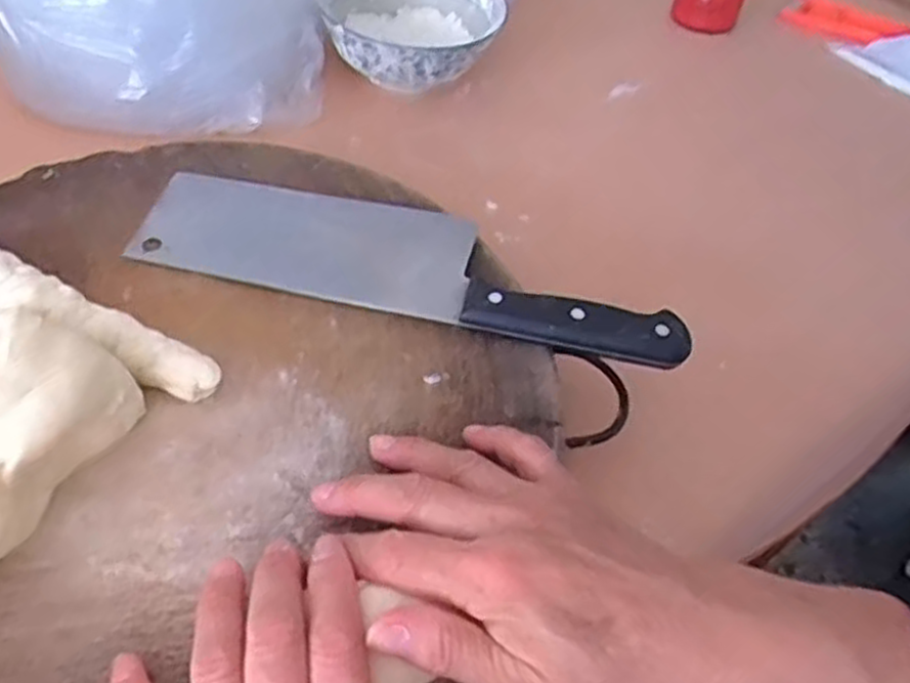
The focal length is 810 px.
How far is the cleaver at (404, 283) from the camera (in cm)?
43.2
